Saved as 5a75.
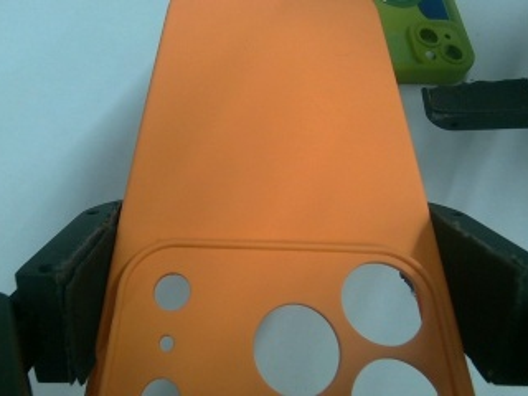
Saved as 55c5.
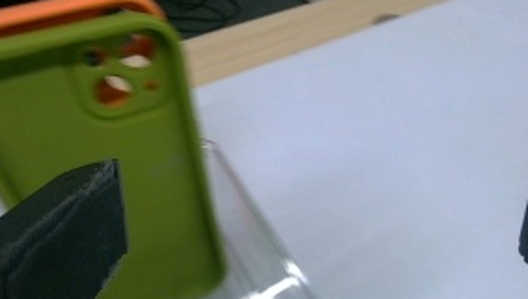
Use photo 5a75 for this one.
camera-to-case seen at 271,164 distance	8.3 centimeters
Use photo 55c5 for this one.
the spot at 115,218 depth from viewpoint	8.1 centimeters
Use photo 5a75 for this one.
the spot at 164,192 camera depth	7.8 centimeters
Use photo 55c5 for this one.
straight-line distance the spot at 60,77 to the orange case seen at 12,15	2.2 centimeters
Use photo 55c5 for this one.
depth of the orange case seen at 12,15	12.9 centimeters
